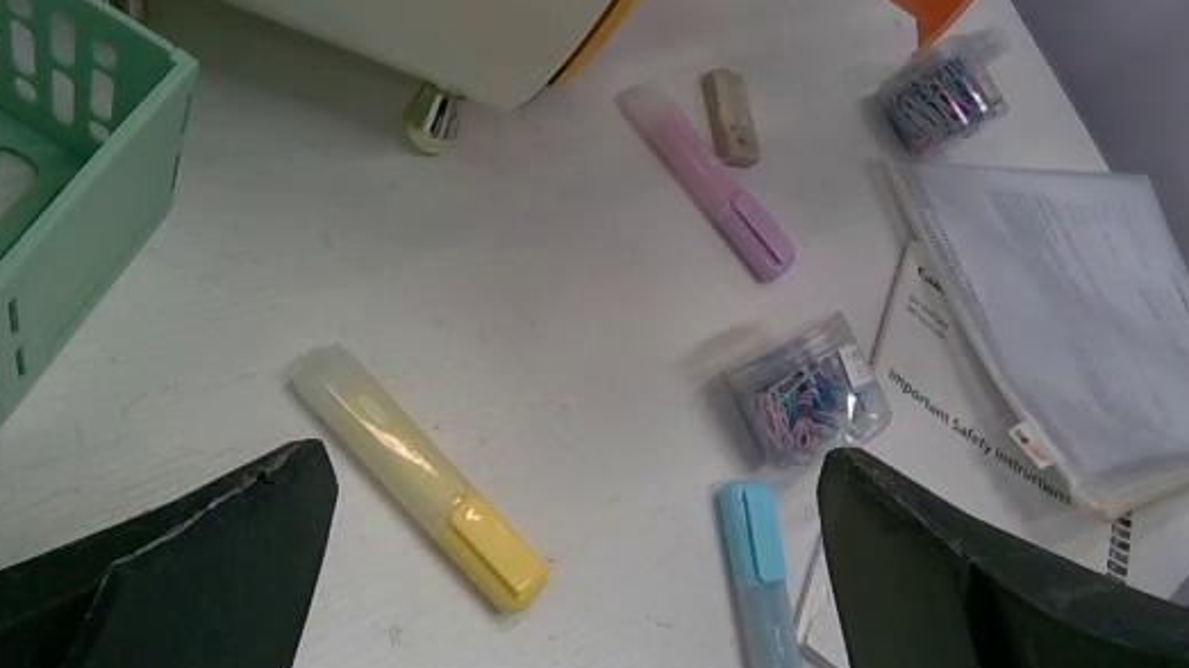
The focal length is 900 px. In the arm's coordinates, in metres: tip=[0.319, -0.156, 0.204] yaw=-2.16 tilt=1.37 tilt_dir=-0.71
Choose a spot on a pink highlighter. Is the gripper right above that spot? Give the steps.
Pink highlighter: at (649, 107)
Going straight down, the gripper lands at: (312, 627)
Gap right in the image ≈ 0.124 m
Gap up in the image ≈ 0.262 m
Image right, in the arm's axes = (cos(yaw), sin(yaw)) = (cos(-2.16), sin(-2.16)) = (-0.556, -0.831)
Image up, in the arm's axes = (-sin(yaw), cos(yaw)) = (0.831, -0.556)
Move = gap right × image right + gap up × image up = 0.124 × (-0.556, -0.831) + 0.262 × (0.831, -0.556) = (0.149, -0.249) m
Goal = tip + move = (0.319, -0.156) + (0.149, -0.249) = (0.468, -0.405) m
Distance to move = √(0.149² + (-0.249)²) = 0.290 m
Lined up (within 0.02 m)? 0.290 ≥ 0.02, so no
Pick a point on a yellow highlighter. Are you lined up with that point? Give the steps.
Yellow highlighter: at (335, 385)
Going straight down, the gripper lands at: (312, 627)
Gap right in the image ≈ -0.007 m, ignoring height (the point only appears right of the landing spot because of the viewpoint)
Gap up in the image ≈ 0.081 m
Image right, in the arm's axes = (cos(yaw), sin(yaw)) = (cos(-2.16), sin(-2.16)) = (-0.556, -0.831)
Image up, in the arm's axes = (-sin(yaw), cos(yaw)) = (0.831, -0.556)
Move = gap right × image right + gap up × image up = -0.007 × (-0.556, -0.831) + 0.081 × (0.831, -0.556) = (0.071, -0.039) m
Goal = tip + move = (0.319, -0.156) + (0.071, -0.039) = (0.390, -0.195) m
Distance to move = √(0.071² + (-0.039)²) = 0.081 m
Lined up (within 0.02 m)? 0.081 ≥ 0.02, so no
